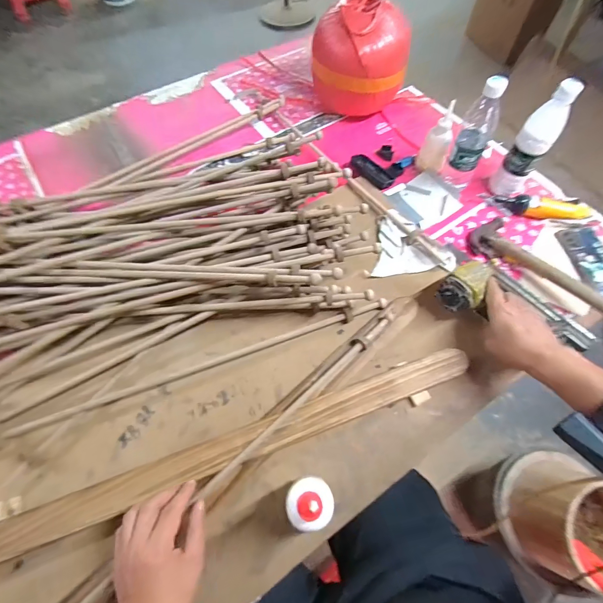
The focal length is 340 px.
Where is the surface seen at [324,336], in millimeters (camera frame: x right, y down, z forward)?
(40, 60, 587)

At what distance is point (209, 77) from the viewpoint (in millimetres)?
924

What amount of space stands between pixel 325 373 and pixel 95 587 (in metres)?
0.394

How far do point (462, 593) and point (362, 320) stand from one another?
384mm

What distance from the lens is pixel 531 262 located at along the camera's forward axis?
61.4 centimetres

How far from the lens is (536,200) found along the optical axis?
0.663 metres

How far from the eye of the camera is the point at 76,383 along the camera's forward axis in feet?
1.791

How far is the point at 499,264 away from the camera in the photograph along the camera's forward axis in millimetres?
646

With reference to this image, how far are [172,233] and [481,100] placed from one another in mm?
594

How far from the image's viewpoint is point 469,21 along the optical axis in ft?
6.282

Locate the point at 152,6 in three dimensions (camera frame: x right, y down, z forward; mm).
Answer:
(-897, -1781, 2055)

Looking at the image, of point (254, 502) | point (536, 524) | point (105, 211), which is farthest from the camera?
point (536, 524)

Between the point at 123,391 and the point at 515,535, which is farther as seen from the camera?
the point at 515,535

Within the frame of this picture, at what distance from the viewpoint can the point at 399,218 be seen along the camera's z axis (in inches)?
26.52

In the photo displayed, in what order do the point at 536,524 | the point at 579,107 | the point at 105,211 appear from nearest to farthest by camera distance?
the point at 105,211 → the point at 536,524 → the point at 579,107

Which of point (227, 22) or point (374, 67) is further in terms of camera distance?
point (227, 22)

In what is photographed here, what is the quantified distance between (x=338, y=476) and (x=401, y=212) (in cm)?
50.0

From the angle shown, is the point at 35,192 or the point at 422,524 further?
the point at 35,192

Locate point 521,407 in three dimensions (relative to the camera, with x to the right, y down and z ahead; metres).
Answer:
(0.669, 0.321, 1.038)

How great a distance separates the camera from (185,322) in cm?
58.2

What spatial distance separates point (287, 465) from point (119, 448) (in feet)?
0.813

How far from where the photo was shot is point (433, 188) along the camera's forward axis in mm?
730

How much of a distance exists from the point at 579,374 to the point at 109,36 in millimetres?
2735
